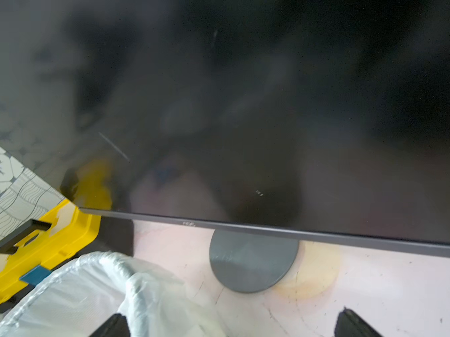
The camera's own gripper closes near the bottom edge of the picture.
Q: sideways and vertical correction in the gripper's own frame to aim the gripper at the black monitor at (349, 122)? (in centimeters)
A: right: 7.1 cm, then up: 6.4 cm
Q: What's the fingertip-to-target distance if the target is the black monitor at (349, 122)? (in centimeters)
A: 12.3 cm
